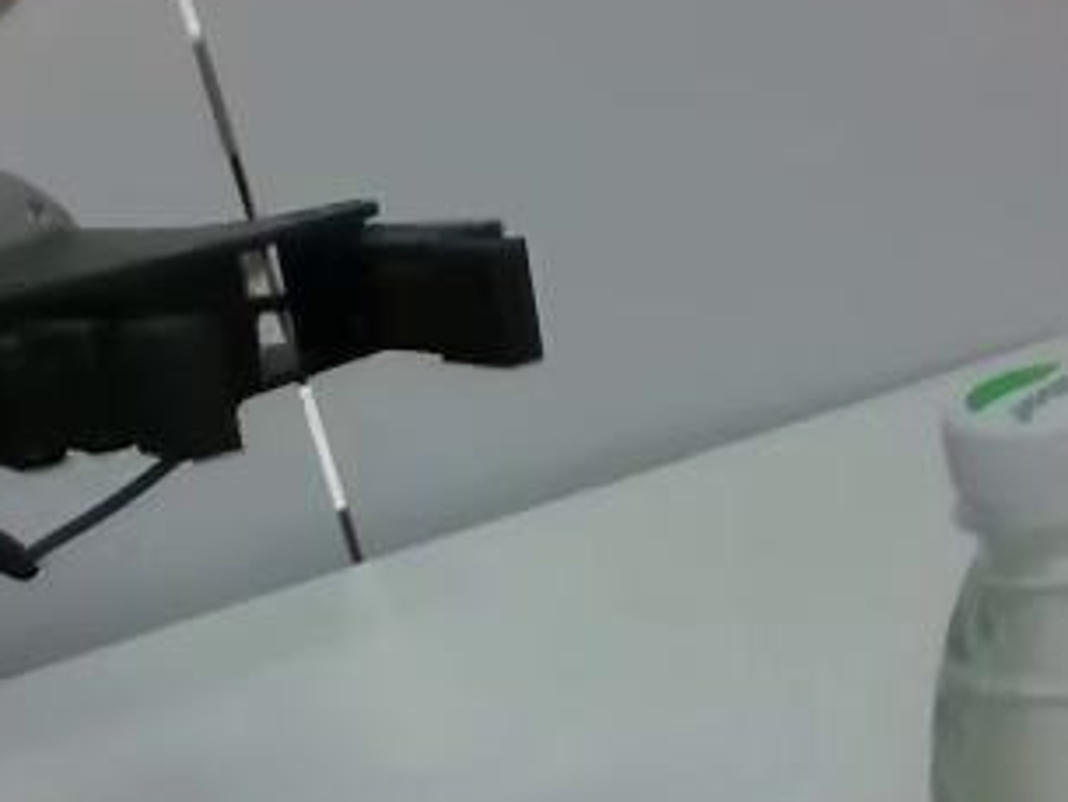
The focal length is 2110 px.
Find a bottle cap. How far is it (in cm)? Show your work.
Pixel: (1052, 443)
Endpoints: (1034, 367), (1065, 522)
Apparent size = √((1065 − 1034)² + (522 − 367)²) = 158 px
Physical size ≈ 2.6 cm
Distance from the camera = focal length × physical size ÷ apparent size = 2110 × 2.6 ÷ 158 = 34.7 cm
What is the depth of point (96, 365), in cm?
36.4
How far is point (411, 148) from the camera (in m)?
0.82
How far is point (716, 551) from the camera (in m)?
0.77
